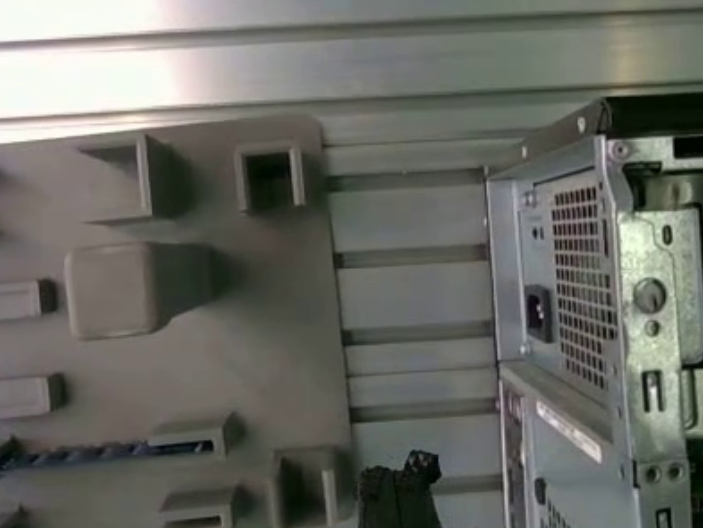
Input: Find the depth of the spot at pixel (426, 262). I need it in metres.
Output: 0.369
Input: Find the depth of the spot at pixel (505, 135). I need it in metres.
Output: 0.365
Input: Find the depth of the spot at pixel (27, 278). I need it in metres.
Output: 0.356
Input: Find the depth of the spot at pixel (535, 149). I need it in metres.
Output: 0.265
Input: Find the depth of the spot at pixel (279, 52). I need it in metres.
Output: 0.361
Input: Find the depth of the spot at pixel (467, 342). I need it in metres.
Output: 0.369
